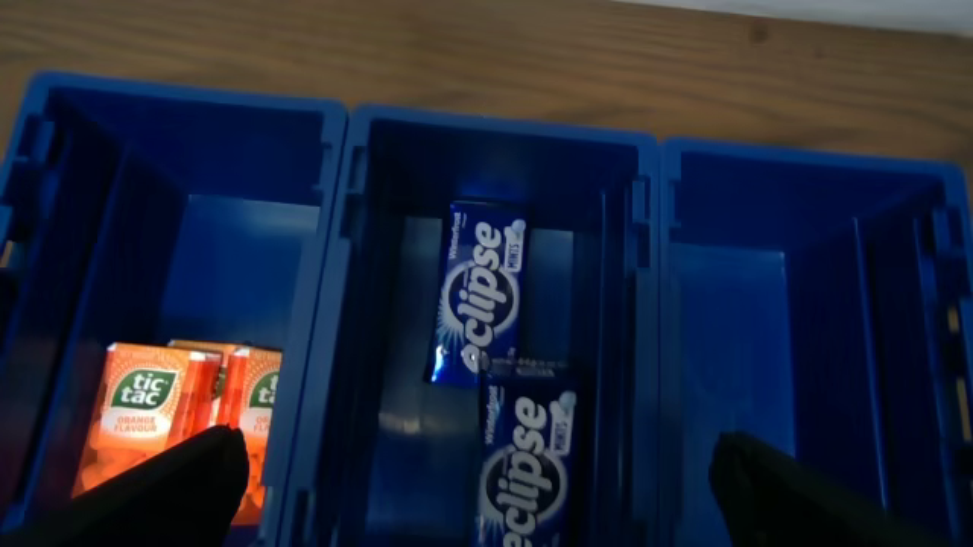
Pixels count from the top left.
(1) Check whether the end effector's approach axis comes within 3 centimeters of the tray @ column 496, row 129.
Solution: No.
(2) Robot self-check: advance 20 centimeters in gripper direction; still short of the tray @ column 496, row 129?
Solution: No.
